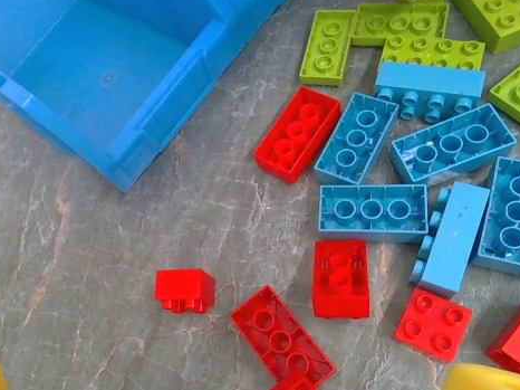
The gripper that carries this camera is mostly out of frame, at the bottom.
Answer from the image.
**what's the side-to-side gap from the fingers to the blue tray at x=126, y=146**
67 mm to the left

**How deep is the blue tray at x=126, y=146 relative to the fingertips, in the gripper's pointing direction?**
~224 mm

